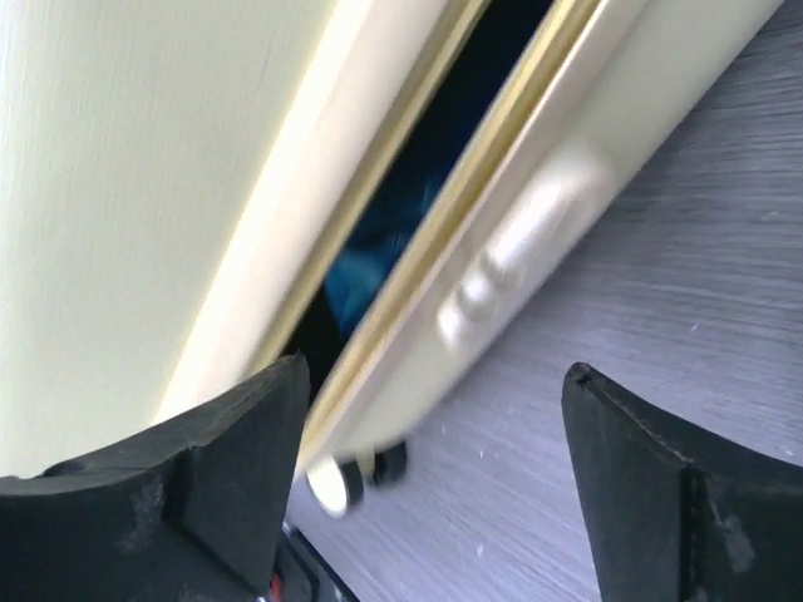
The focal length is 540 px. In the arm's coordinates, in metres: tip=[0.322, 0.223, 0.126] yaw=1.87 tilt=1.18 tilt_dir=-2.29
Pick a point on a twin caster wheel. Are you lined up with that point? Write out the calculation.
Twin caster wheel: at (382, 467)
Going straight down, the gripper lands at: (656, 356)
Gap right in the picture ≈ -0.202 m
Gap up in the picture ≈ -0.086 m
Picture right, in the arm's axes = (cos(yaw), sin(yaw)) = (cos(1.87), sin(1.87)) = (-0.295, 0.956)
Picture up, in the arm's axes = (-sin(yaw), cos(yaw)) = (-0.956, -0.295)
Move = gap right × picture right + gap up × picture up = -0.202 × (-0.295, 0.956) + (-0.086) × (-0.956, -0.295) = (0.142, -0.168) m
Target = tip + move = (0.322, 0.223) + (0.142, -0.168) = (0.464, 0.055) m
Length of the move = √(0.142² + (-0.168)²) = 0.220 m
Lined up (within 0.02 m)? 0.220 ≥ 0.02, so no
